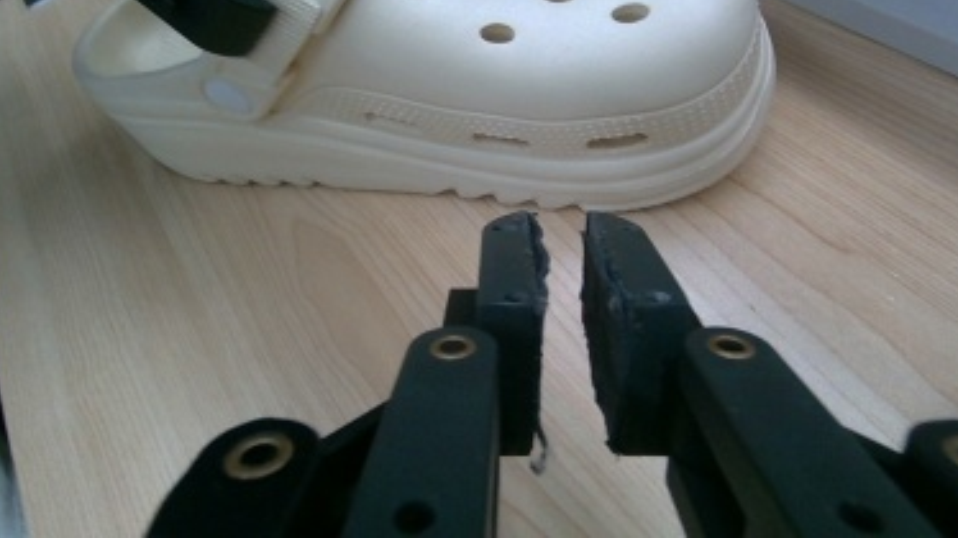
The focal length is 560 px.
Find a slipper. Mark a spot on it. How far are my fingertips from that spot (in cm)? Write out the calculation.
Where the fingertips would meet: at (557, 262), depth ≈ 11.2 cm
Slipper: at (516, 62), depth ≈ 16.4 cm
Forward = object depth - fingertip depth = 16.4 - 11.2 = 5.2 cm
Right of the fingertips ≈ -0.8 cm
Down from the fingertips ≈ -5.6 cm
Total distance = sqrt(forward^2 + right^2 + down^2) = sqrt(5.2^2 + (-0.8)^2 + (-5.6)^2) = 7.7 cm
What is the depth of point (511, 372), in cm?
7.7
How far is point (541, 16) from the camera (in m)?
0.165
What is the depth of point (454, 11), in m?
0.166
